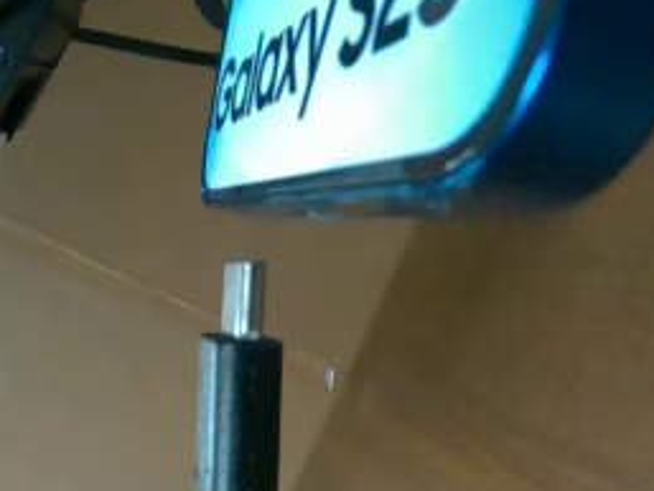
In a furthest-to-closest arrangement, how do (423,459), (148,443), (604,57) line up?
(148,443) > (423,459) > (604,57)

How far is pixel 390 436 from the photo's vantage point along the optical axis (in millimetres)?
750

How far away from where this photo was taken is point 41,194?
2.730 feet

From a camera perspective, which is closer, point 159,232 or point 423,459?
point 423,459

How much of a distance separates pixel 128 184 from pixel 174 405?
0.24 meters

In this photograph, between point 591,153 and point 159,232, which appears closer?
point 591,153

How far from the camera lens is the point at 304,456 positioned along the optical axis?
912 millimetres

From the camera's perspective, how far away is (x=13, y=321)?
0.82 m

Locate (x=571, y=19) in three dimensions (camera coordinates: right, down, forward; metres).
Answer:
(0.011, -0.011, 0.041)

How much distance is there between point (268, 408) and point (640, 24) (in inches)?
2.06

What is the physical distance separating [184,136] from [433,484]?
0.45 m

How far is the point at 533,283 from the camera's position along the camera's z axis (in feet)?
2.12

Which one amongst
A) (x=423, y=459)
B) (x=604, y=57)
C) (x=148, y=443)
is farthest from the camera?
(x=148, y=443)

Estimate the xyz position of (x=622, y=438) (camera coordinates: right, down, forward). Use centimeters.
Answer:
(16.3, 10.8, 47.6)

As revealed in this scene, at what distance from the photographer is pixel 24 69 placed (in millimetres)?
229

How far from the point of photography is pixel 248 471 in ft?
0.26

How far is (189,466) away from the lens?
0.86 meters

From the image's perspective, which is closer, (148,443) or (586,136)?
(586,136)

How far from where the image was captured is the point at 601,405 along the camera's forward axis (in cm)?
50.6

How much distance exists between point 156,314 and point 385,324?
24.3 cm

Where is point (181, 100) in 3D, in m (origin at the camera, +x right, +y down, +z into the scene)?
(-0.155, -0.153, 0.870)

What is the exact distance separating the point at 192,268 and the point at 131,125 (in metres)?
0.16

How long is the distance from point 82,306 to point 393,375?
325mm
